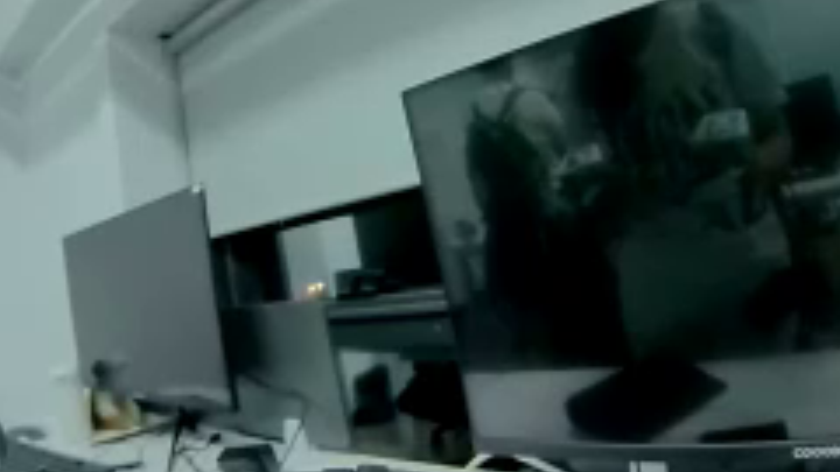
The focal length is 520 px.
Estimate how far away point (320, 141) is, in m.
1.143
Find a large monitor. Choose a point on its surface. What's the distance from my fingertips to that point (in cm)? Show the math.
Where the fingertips would meet: pixel (313, 464), depth ~ 10.7 cm
Large monitor: pixel (138, 274), depth ~ 92.7 cm
Forward = object depth - fingertip depth = 92.7 - 10.7 = 82.0 cm
Right of the fingertips ~ -37.4 cm
Down from the fingertips ~ 5.4 cm
Distance = sqrt(forward**2 + right**2 + down**2) = sqrt(82.0**2 + (-37.4)**2 + 5.4**2) = 90.3 cm
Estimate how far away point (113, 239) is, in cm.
97.8
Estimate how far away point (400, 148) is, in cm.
101.2
